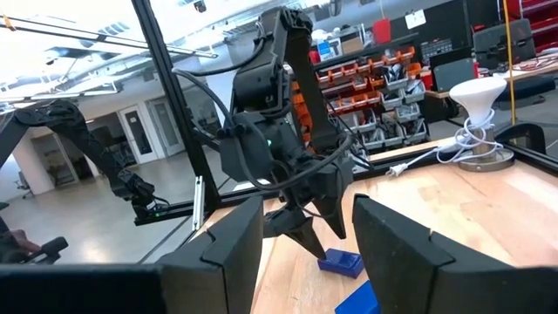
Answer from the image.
I need the offset from my fingertips to the dark blue block @ [343, 262] along my own left/right, up/down and forward/back axes. [m] Answer: The dark blue block @ [343, 262] is 0.080 m right, 0.222 m down and 0.227 m forward.
